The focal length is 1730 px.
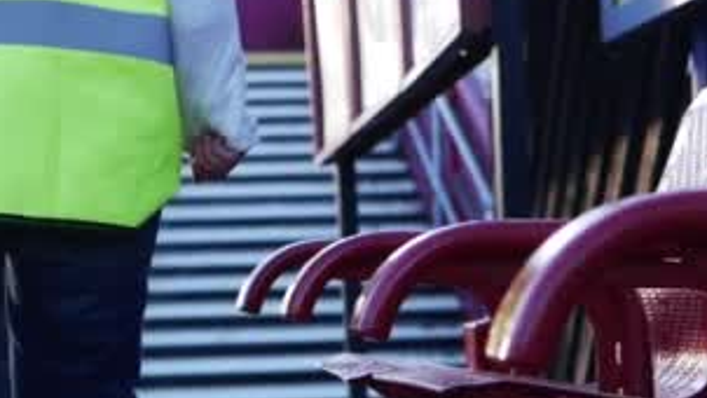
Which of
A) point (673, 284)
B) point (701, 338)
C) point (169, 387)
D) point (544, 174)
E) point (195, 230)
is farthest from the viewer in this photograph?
point (195, 230)

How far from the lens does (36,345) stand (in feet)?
6.82

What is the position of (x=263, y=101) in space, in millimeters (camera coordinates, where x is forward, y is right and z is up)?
(12971, -675, 727)

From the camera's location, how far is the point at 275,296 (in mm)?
9255

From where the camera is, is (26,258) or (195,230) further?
(195,230)

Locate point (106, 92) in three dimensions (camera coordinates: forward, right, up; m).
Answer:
(2.04, -0.29, 0.13)

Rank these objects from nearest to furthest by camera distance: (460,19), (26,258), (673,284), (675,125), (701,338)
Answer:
(673,284)
(26,258)
(701,338)
(460,19)
(675,125)

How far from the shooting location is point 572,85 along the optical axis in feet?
14.6

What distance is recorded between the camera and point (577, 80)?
4440mm

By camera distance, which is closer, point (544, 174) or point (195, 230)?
point (544, 174)

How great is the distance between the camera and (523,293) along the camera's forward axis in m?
1.06

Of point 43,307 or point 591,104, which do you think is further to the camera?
point 591,104

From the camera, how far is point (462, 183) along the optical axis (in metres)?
9.73

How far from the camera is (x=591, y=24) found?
4.30 meters

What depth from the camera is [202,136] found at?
7.20 ft

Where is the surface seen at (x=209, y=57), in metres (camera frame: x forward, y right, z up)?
(2.12, -0.18, 0.17)

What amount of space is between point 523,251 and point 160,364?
263 inches

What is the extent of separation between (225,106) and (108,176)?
198 mm

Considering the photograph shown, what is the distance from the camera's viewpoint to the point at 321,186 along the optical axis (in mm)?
10916

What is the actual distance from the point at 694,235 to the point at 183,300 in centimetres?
824

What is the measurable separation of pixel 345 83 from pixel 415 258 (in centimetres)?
337

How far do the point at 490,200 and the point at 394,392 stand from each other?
622 cm

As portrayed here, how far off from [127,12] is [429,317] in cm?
704
